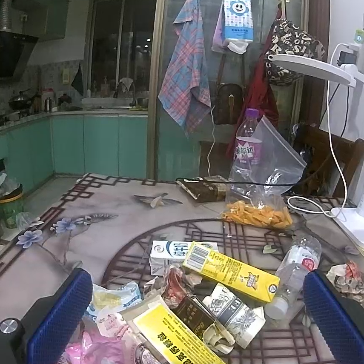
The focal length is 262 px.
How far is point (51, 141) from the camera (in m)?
2.576
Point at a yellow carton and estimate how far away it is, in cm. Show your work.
Location: (231, 272)
Endpoints: (225, 285), (236, 260)
Span in the image = sqrt((236 - 225)^2 + (285 - 260)^2) = 27 px
Actual span: about 3.7 cm
Depth = focal length * actual span / span in the image = 262 * 3.7 / 27 = 35.9 cm
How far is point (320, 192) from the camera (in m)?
0.946
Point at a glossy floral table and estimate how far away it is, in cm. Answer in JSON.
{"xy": [60, 253], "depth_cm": 43.0}
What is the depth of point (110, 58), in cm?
277.9
